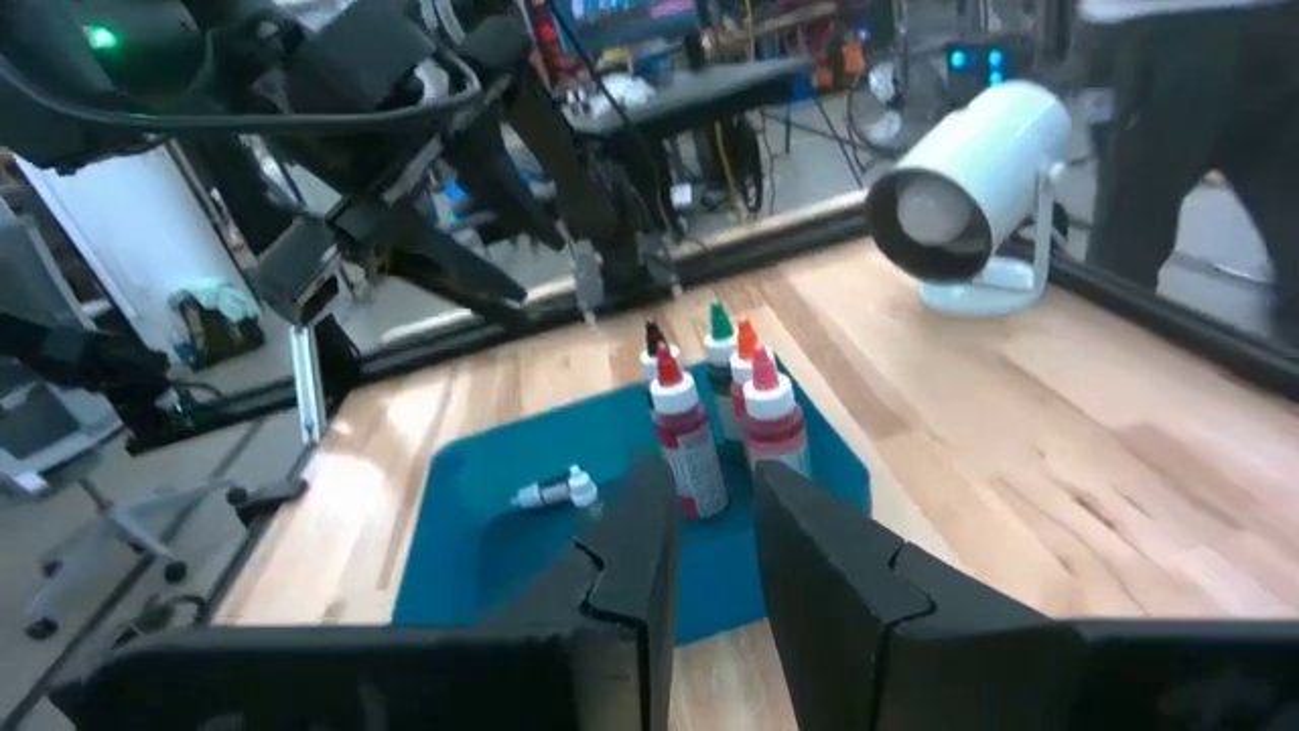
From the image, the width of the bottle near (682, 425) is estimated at 1.2 inches.
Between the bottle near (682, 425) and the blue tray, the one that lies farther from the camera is the blue tray.
